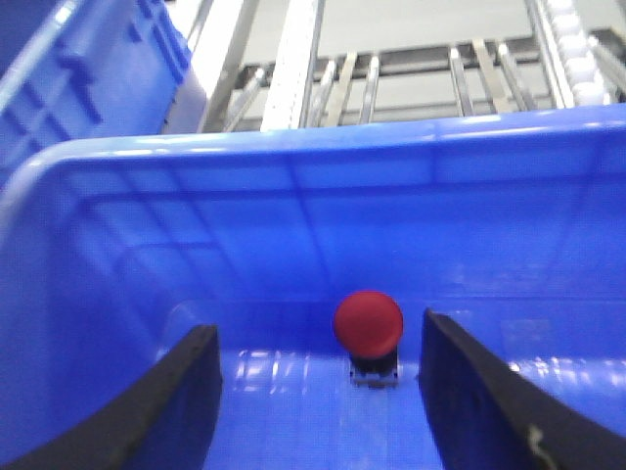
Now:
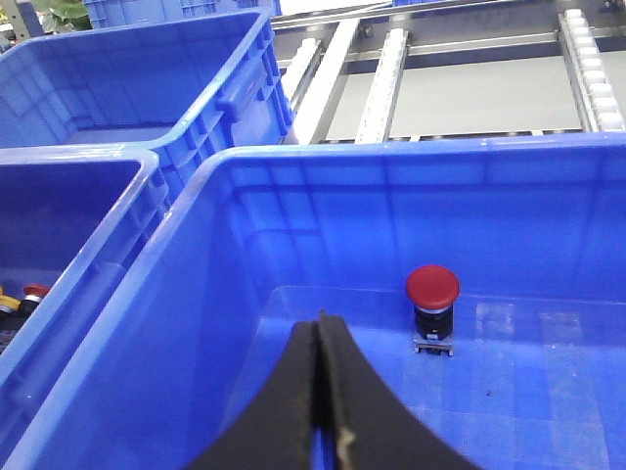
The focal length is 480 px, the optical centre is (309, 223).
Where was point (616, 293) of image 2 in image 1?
[595, 291]
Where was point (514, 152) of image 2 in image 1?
[472, 143]
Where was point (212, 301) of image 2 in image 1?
[66, 368]
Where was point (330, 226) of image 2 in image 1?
[229, 238]
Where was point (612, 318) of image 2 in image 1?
[589, 322]
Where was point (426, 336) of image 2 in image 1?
[365, 374]
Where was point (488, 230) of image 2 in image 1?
[438, 235]
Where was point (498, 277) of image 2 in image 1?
[451, 282]
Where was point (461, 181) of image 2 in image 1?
[400, 181]
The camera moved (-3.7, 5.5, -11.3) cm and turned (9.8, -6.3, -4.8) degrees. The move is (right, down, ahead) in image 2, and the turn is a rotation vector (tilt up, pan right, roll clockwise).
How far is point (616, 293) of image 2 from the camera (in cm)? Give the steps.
Match in image 1: (595, 291)
Lens distortion: small
With the camera's turn undone = (595, 291) rotated by (-9.8, 6.3, 4.8) degrees = (677, 416)
Shift in y = 416 − 293 = 123 px
Pixels from centre = 416 − 223 = 193 px
Depth = (focal length × move down − pixels from centre × move ahead) / shift = (480 × 5.5 − 193 × (-11.3)) / 123 = (2640 − (-2180.9)) / 123 = 4820.9 / 123 = 39.2 cm
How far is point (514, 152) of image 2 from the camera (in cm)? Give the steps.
Match in image 1: (472, 143)
Lens distortion: small
With the camera's turn undone = (472, 143) rotated by (-9.8, 6.3, 4.8) degrees = (534, 241)
Shift in y = 241 − 152 = 89 px
Pixels from centre = 241 − 223 = 18 px
Depth = (focal length × move down − pixels from centre × move ahead) / shift = (480 × 5.5 − 18 × (-11.3)) / 89 = (2640 − (-203.4)) / 89 = 2843.4 / 89 = 31.9 cm
